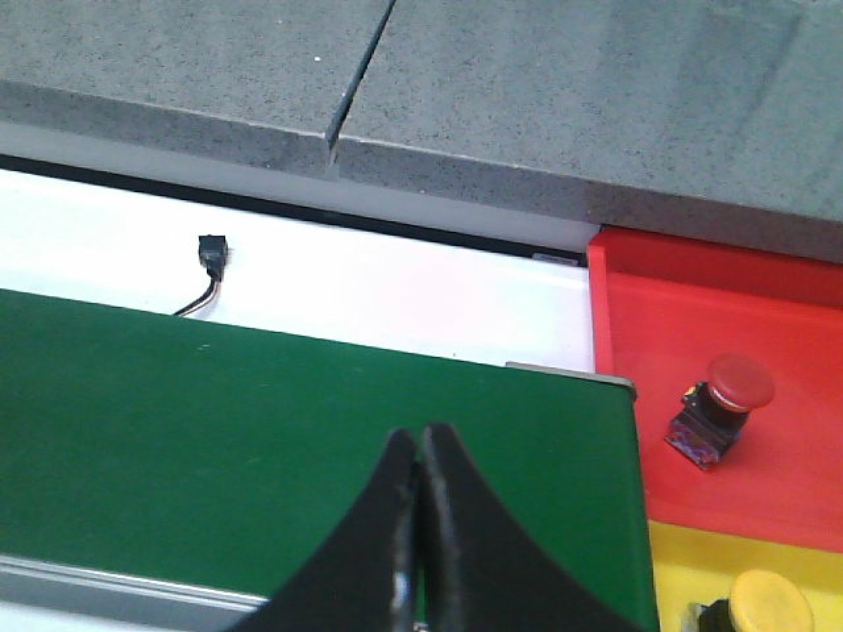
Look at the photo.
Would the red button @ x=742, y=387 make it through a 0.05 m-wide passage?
Yes.
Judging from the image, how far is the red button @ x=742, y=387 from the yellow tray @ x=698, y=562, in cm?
10.5
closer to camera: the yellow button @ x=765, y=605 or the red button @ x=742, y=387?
yellow button
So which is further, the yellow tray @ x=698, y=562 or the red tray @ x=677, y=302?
red tray
